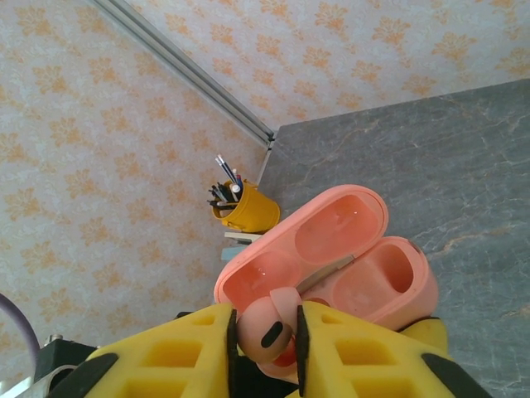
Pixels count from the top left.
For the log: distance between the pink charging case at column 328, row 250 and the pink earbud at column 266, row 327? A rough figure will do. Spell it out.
three centimetres
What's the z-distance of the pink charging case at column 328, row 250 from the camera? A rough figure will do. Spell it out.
ten centimetres
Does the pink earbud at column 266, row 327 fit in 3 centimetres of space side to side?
yes
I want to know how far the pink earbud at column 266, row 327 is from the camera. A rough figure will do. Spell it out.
nine centimetres
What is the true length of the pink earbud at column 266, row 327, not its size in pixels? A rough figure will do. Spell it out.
two centimetres
